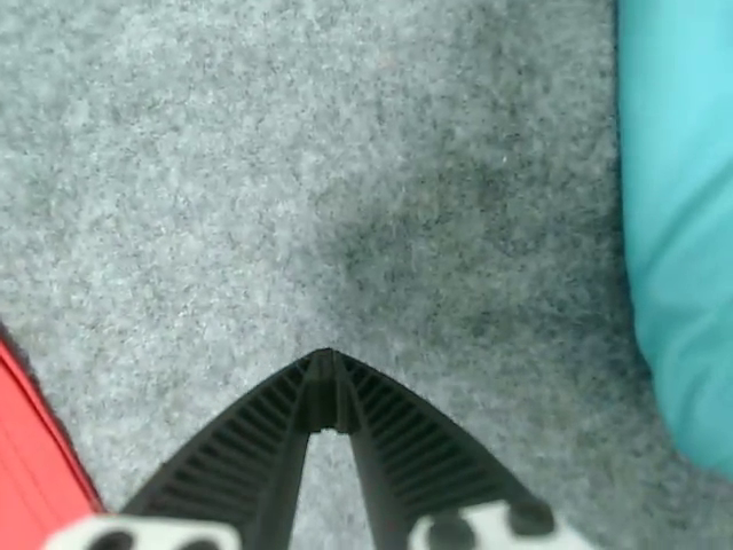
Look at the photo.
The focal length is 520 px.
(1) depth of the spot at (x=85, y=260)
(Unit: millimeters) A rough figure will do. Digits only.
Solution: 149
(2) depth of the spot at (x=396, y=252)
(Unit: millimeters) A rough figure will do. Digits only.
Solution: 144
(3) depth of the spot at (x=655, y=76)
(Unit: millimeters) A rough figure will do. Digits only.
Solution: 124
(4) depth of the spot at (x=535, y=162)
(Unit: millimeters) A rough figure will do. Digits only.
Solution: 140
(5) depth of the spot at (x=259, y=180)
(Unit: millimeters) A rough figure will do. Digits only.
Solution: 144
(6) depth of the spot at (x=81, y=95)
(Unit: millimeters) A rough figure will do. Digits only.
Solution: 145
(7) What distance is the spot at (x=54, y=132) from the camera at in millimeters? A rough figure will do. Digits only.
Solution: 146
